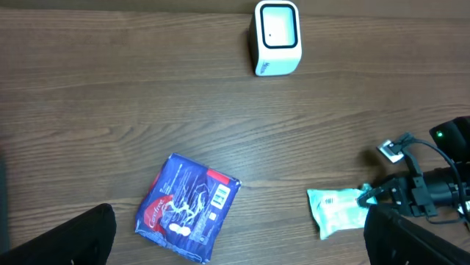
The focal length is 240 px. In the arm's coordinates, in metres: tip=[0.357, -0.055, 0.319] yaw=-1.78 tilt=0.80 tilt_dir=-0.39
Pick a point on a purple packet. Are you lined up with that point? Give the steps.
Purple packet: at (186, 202)
Spot straight below the gripper: (199, 215)
Gap right in the picture ≈ -0.019 m
Gap up in the picture ≈ 0.016 m
Picture right, in the arm's axes = (cos(yaw), sin(yaw)) = (cos(-1.78), sin(-1.78)) = (-0.208, -0.978)
Picture up, in the arm's axes = (-sin(yaw), cos(yaw)) = (0.978, -0.208)
Move = gap right × picture right + gap up × picture up = -0.019 × (-0.208, -0.978) + 0.016 × (0.978, -0.208) = (0.020, 0.015) m
Goal = tip + move = (0.357, -0.055) + (0.020, 0.015) = (0.377, -0.040) m
Distance to move = √(0.020² + 0.015²) = 0.025 m
Lined up (within 0.02 m)? 0.025 ≥ 0.02, so no
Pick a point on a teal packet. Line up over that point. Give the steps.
Teal packet: at (338, 213)
Spot straight below the gripper: (199, 215)
Gap right in the picture ≈ 0.246 m
Gap up in the picture ≈ 0.005 m
Picture right, in the arm's axes = (cos(yaw), sin(yaw)) = (cos(-1.78), sin(-1.78)) = (-0.208, -0.978)
Picture up, in the arm's axes = (-sin(yaw), cos(yaw)) = (0.978, -0.208)
Move = gap right × picture right + gap up × picture up = 0.246 × (-0.208, -0.978) + 0.005 × (0.978, -0.208) = (-0.046, -0.242) m
Goal = tip + move = (0.357, -0.055) + (-0.046, -0.242) = (0.311, -0.297) m
Distance to move = √((-0.046)² + (-0.242)²) = 0.246 m
Lined up already (within 0.02 m)? 0.246 ≥ 0.02, so no
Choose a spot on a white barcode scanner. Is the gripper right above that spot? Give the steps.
White barcode scanner: at (275, 41)
Spot straight below the gripper: (199, 215)
Gap right in the picture ≈ 0.121 m
Gap up in the picture ≈ 0.312 m
Picture right, in the arm's axes = (cos(yaw), sin(yaw)) = (cos(-1.78), sin(-1.78)) = (-0.208, -0.978)
Picture up, in the arm's axes = (-sin(yaw), cos(yaw)) = (0.978, -0.208)
Move = gap right × picture right + gap up × picture up = 0.121 × (-0.208, -0.978) + 0.312 × (0.978, -0.208) = (0.280, -0.183) m
Goal = tip + move = (0.357, -0.055) + (0.280, -0.183) = (0.637, -0.238) m
Distance to move = √(0.280² + (-0.183)²) = 0.334 m
Lined up (within 0.02 m)? 0.334 ≥ 0.02, so no
